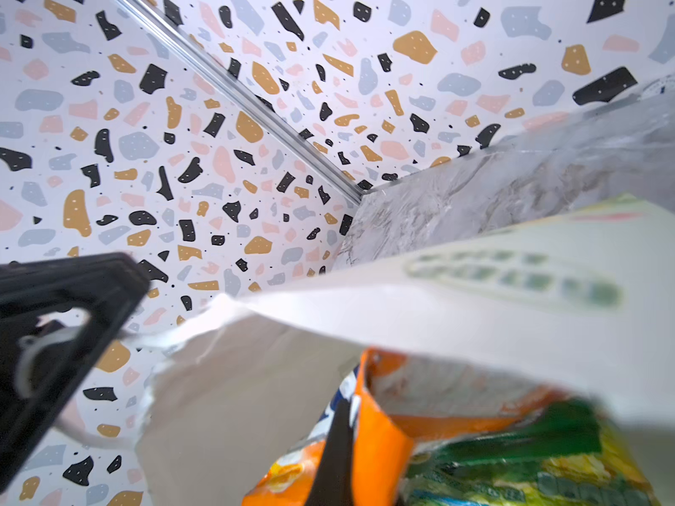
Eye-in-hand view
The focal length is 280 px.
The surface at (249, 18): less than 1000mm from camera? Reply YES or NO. YES
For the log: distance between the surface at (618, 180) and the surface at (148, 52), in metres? 0.773m
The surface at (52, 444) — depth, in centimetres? 50.0cm
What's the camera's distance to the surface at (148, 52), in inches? 22.5in
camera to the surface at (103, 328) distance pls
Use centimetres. 9.7cm
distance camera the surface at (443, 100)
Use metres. 0.445m
